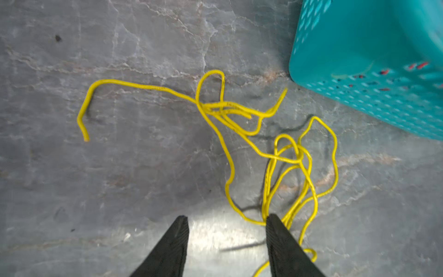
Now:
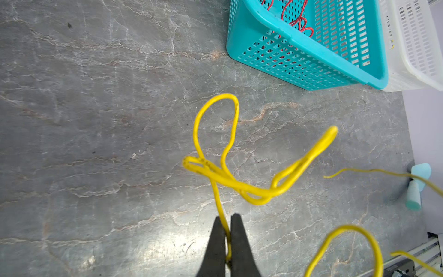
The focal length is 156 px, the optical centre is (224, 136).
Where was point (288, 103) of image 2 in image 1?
[377, 157]
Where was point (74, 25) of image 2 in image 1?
[65, 38]
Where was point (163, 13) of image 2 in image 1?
[195, 11]
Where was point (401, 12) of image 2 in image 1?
out of view
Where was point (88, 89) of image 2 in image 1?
[75, 136]
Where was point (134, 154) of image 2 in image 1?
[128, 235]
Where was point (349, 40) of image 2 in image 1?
out of view
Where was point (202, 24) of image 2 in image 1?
[253, 25]
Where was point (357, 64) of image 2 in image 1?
out of view
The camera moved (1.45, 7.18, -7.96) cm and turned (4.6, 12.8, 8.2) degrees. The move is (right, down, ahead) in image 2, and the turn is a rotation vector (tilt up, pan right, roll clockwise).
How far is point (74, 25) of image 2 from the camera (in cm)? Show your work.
Match in image 1: (65, 38)
Lens distortion: small, but non-square pixels can throw off triangulation
Estimated depth ≈ 16.8 cm
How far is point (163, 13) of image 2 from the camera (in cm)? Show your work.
Match in image 1: (195, 11)
Lens distortion: small, but non-square pixels can throw off triangulation
Estimated depth ≈ 21.2 cm
